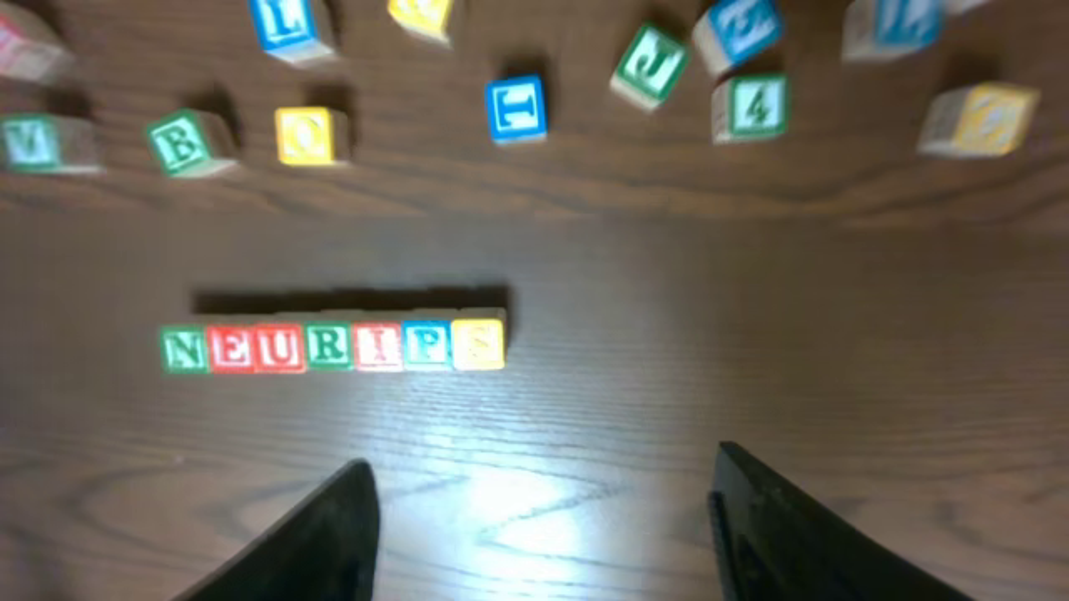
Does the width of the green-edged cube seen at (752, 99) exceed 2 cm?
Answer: Yes
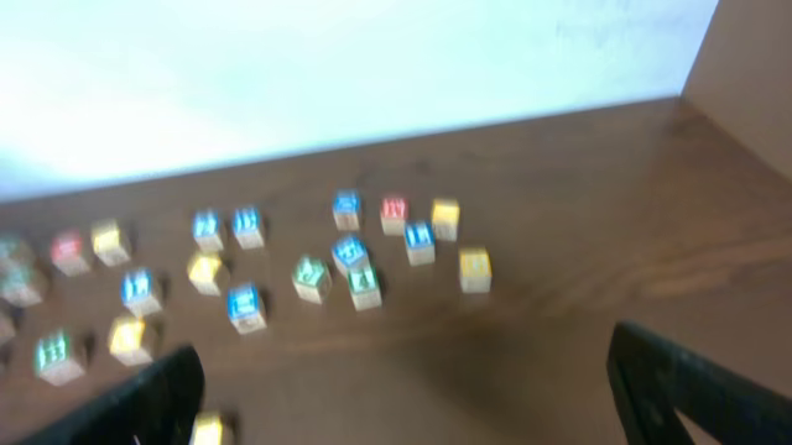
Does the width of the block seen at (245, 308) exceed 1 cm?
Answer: Yes
